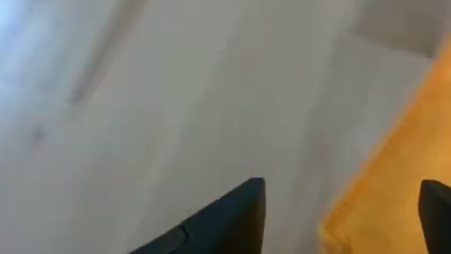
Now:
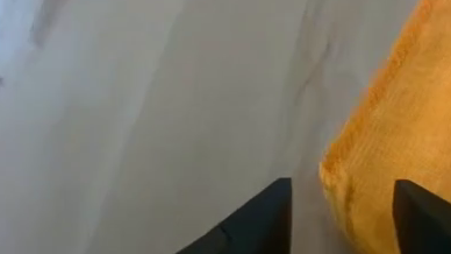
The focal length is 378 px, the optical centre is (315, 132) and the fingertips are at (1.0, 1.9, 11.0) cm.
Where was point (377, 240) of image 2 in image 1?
out of view
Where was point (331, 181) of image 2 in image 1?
[331, 243]
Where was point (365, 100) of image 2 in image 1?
[366, 170]
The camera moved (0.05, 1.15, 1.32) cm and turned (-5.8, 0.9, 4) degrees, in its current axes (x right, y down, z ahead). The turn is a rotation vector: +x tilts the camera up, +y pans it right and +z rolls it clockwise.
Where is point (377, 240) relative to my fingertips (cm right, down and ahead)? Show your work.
Same point in image 1: out of view, so can't triangulate
Depth by eye ~ 11.6 cm
Right of the camera = (x - centre x) * depth / focal length = (377 - 315) * 11.6 / 378 = 1.9 cm
Down from the camera = (y - centre y) * depth / focal length = (240 - 132) * 11.6 / 378 = 3.3 cm
From the fingertips = (right, down, depth) - fingertips = (1.9, 3.3, 11.6) - (1.0, 1.9, 11.0) = (0.9, 1.4, 0.6) cm
Between the fingers? maybe
